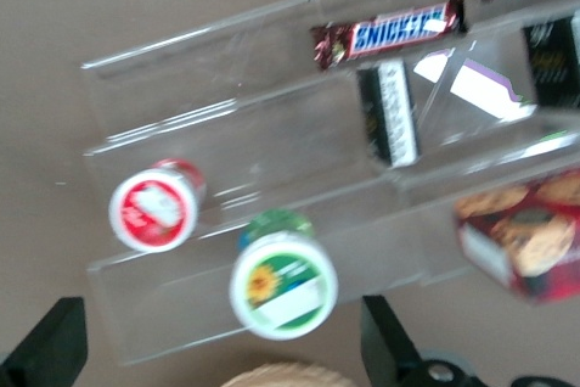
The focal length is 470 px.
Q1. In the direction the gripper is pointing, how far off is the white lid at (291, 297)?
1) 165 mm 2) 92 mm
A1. 2

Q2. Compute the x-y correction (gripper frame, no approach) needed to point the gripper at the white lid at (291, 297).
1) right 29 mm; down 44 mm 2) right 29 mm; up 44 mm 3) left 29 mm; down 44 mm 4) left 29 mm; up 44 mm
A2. 1

